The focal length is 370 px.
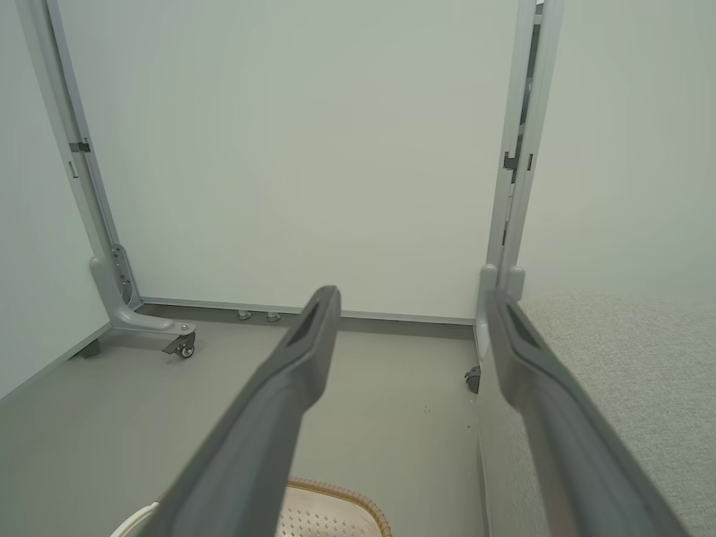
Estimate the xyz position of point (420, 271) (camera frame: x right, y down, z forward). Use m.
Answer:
(0.156, 0.010, 0.901)

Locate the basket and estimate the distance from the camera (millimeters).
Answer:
(332, 511), 462 millimeters

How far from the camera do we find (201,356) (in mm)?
961

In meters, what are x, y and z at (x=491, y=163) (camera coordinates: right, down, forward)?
(0.289, -0.227, 0.766)

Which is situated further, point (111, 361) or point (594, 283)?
point (111, 361)

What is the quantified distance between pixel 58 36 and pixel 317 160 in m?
0.61

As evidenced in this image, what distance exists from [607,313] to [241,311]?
0.94m

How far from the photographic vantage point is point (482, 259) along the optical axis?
0.86 meters

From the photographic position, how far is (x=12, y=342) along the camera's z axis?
741mm

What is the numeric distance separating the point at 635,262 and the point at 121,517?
1.10m

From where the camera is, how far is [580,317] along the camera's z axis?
0.43 m

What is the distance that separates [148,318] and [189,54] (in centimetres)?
62.1

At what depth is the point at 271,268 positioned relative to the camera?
0.97m

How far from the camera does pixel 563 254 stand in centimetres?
80.7

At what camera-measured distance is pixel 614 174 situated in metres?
0.72

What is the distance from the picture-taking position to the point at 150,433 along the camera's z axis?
75.6 centimetres

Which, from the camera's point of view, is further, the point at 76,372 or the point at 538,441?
the point at 76,372
